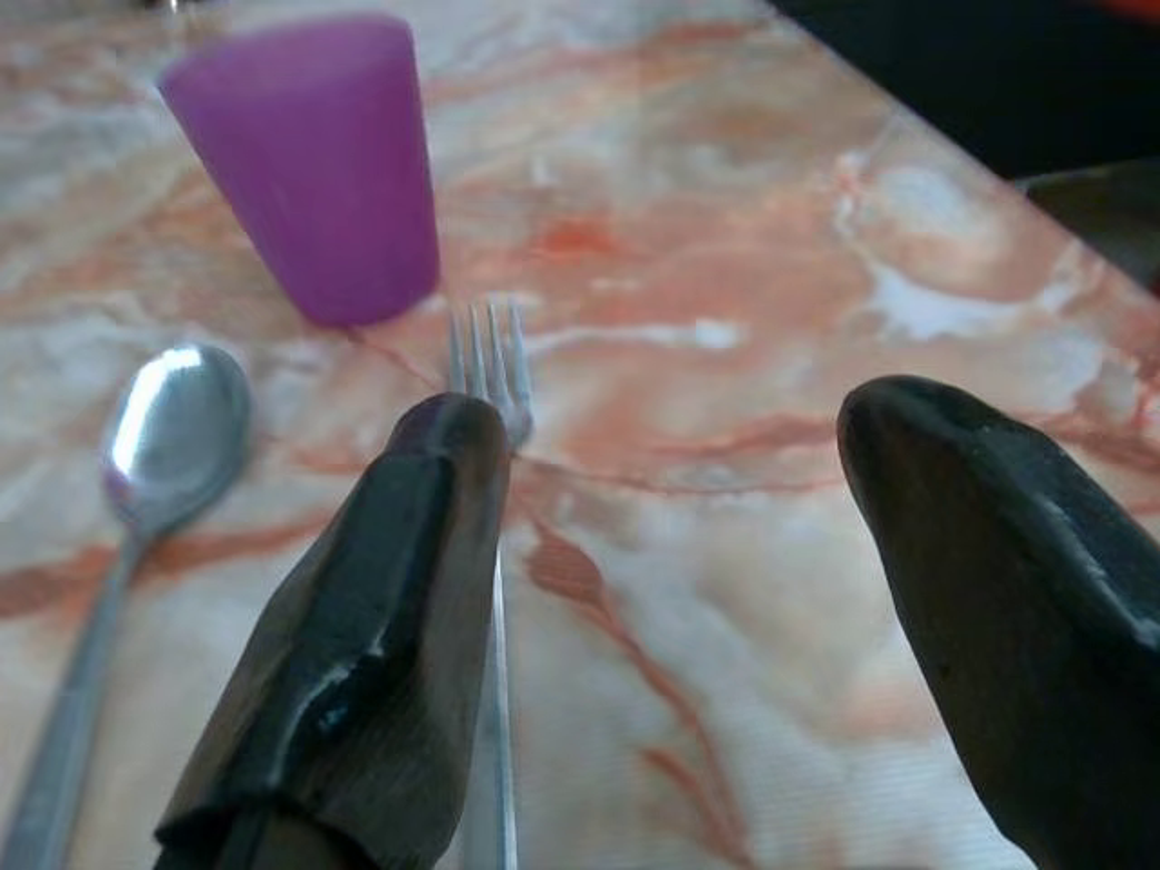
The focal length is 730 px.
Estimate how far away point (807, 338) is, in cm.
21.9
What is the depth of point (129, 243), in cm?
31.7
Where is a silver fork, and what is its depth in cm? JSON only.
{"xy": [493, 372], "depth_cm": 22.1}
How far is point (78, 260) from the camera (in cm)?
31.0
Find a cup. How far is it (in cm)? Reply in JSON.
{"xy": [299, 113], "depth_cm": 19.0}
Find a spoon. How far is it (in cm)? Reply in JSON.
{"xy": [174, 435], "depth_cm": 19.4}
